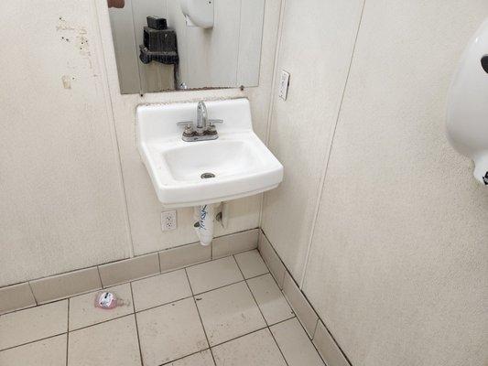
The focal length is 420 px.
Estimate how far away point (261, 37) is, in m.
1.639
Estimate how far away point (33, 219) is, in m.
1.630
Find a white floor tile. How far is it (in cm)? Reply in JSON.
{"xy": [229, 313], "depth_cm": 184.7}
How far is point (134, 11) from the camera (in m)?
1.429
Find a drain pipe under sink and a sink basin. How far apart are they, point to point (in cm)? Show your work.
Drain pipe under sink: pixel (204, 223), depth: about 177.0 cm
Sink basin: pixel (205, 157), depth: about 165.4 cm
Offset across the image: about 27.0 cm
Depth offset = 177.0 - 165.4 = 11.6 cm
Total distance = sqrt(offset across the image^2 + depth offset^2) = sqrt(27.0^2 + 11.6^2) = 29.4 cm
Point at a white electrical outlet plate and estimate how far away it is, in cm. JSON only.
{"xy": [284, 84], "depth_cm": 165.6}
